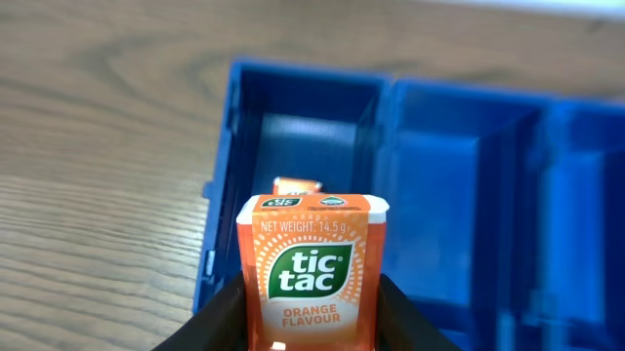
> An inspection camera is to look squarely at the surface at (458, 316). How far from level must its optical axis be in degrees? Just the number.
28
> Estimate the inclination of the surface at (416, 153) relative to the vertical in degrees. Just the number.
87
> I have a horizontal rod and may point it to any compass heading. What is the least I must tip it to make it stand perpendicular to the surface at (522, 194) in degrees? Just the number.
4
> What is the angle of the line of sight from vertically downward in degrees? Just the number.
10
